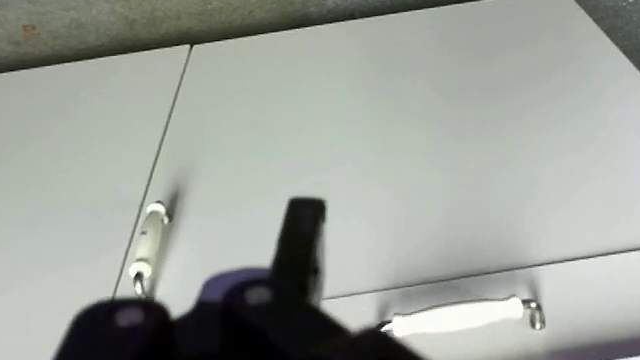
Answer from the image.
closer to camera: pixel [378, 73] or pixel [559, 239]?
pixel [559, 239]

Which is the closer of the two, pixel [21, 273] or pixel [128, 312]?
pixel [128, 312]

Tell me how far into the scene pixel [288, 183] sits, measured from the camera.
0.823 m

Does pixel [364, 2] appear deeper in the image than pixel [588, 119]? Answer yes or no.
yes

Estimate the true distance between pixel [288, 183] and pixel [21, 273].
0.285 m

